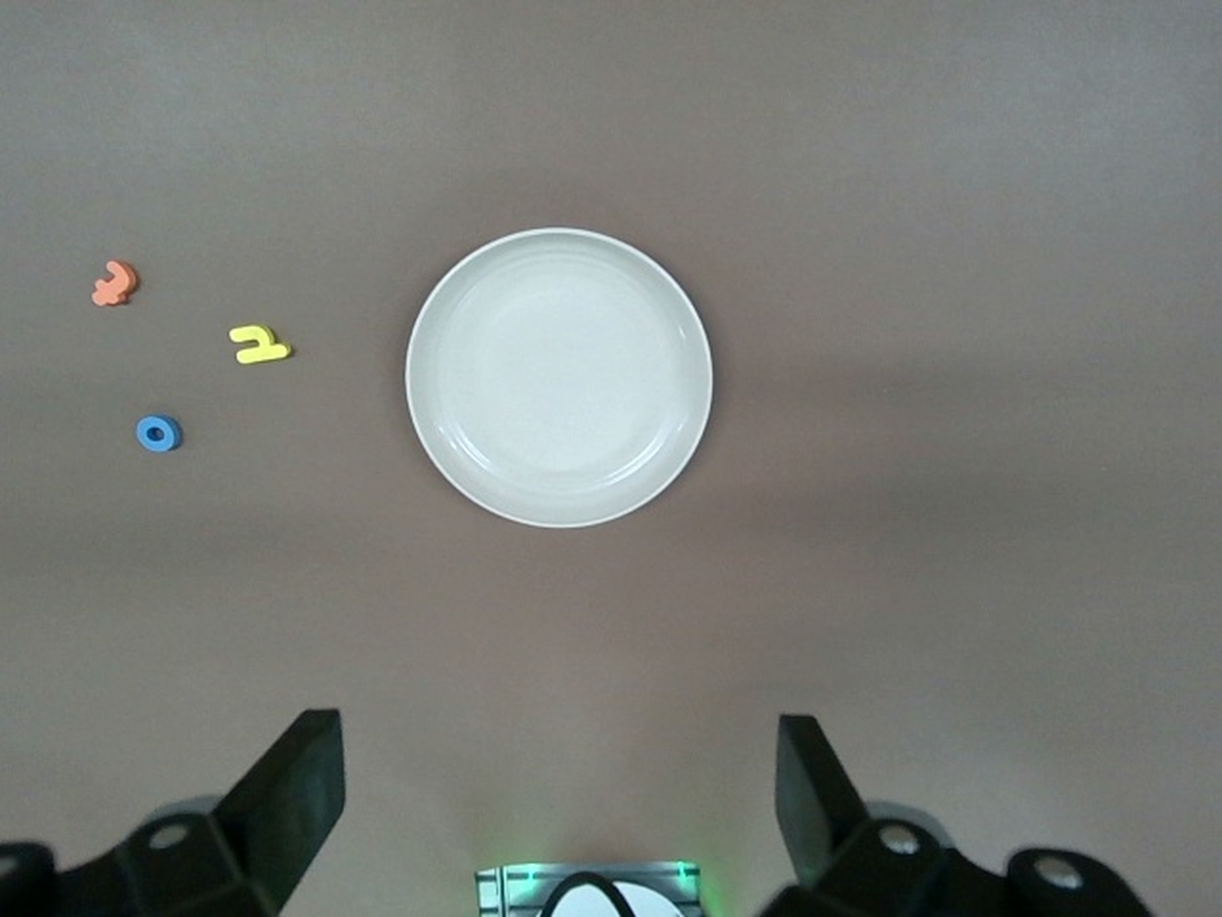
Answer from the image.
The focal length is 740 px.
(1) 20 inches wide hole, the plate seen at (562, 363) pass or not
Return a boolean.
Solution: true
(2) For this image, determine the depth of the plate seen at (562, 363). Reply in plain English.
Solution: Seen from the camera, the plate seen at (562, 363) lies at a depth of 49.5 centimeters.
